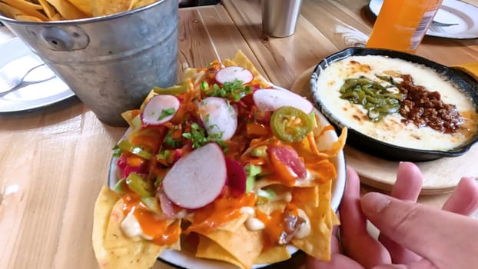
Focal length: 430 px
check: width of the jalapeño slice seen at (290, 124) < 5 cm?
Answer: Yep
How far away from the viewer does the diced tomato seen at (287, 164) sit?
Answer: About 30.0 cm.
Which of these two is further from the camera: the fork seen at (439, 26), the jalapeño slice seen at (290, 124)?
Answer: The fork is further away.
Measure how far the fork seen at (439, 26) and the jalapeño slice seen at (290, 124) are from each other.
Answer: Around 42.2 cm.
